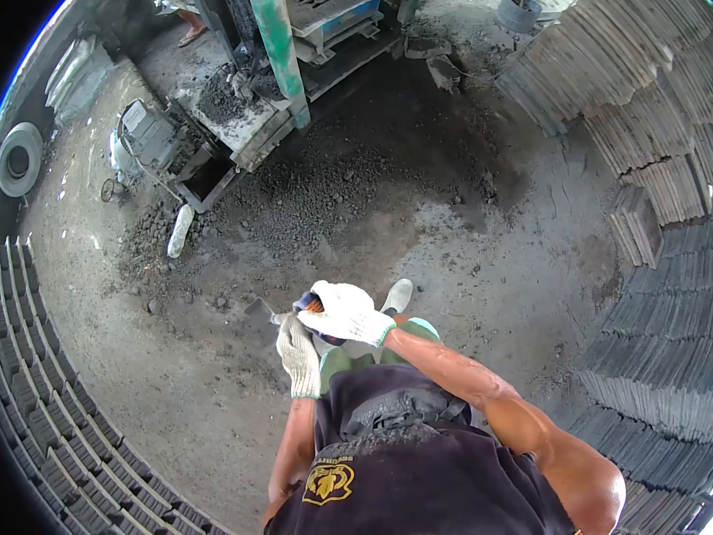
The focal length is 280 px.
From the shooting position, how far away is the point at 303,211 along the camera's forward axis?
128.1 centimetres

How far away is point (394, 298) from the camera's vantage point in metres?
1.207

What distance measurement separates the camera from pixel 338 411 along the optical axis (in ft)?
1.553

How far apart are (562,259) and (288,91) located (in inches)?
61.67

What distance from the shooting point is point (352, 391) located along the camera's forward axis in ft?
1.694

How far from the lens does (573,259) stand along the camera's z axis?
119.5 cm

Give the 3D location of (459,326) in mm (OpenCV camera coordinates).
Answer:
(508, 295, 1281)

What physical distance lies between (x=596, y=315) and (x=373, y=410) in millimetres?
1623

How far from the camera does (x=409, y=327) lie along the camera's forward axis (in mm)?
768

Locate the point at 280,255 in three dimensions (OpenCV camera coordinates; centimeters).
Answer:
(-36.3, -5.9, 127.1)

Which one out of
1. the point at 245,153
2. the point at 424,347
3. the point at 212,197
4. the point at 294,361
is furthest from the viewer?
the point at 212,197

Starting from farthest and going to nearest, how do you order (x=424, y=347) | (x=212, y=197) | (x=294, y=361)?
(x=212, y=197) → (x=294, y=361) → (x=424, y=347)

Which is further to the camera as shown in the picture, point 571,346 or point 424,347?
point 571,346

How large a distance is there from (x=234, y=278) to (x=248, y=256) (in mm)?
130

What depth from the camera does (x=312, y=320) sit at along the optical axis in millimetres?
441

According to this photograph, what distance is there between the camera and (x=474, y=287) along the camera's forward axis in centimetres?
128.3

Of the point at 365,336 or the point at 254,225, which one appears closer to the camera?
the point at 365,336

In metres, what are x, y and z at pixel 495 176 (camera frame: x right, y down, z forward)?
(0.748, -0.505, 1.297)

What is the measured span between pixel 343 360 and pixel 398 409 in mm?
343

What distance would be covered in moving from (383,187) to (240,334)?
3.344 feet

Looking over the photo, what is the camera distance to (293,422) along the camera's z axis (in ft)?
1.286

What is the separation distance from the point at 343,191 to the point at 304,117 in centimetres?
40.6
